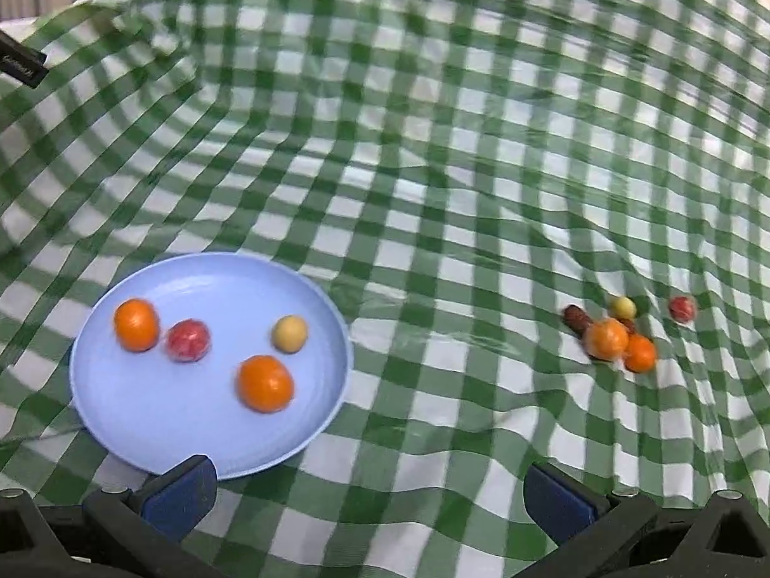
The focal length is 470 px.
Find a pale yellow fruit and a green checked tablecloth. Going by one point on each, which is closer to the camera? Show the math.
Pale yellow fruit: at (290, 332), depth ~ 34.3 cm
Green checked tablecloth: at (439, 180), depth ~ 53.2 cm
Comparison: 34.3 < 53.2
Closer: pale yellow fruit
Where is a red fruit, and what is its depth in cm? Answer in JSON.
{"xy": [681, 308], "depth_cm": 46.4}
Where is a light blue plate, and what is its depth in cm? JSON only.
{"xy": [166, 421], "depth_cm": 29.4}
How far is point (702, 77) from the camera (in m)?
0.470
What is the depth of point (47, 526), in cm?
6.6
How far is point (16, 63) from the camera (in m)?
0.239
